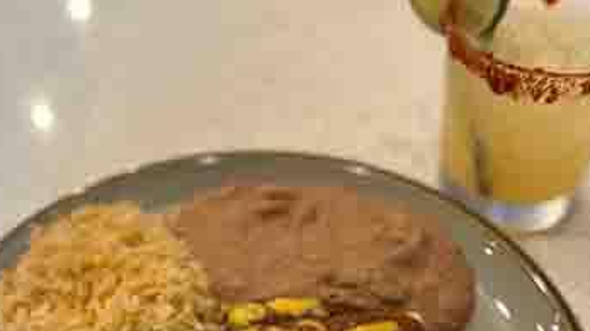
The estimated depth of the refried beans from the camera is 65.7 cm.
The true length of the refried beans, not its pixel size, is 13.5 cm.
